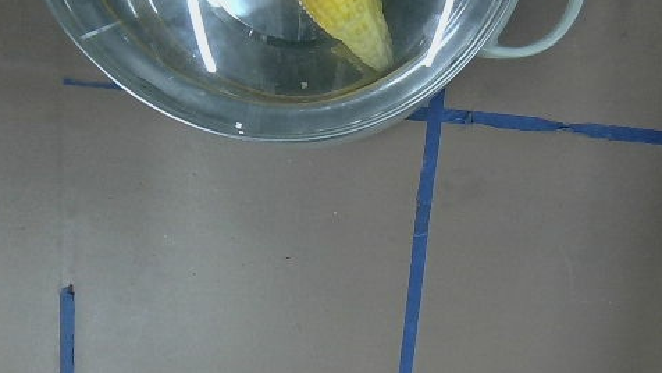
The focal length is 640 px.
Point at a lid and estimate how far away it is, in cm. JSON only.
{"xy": [267, 36], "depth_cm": 40.1}
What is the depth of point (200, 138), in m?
0.438
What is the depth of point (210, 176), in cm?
44.4
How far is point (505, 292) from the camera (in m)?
0.471
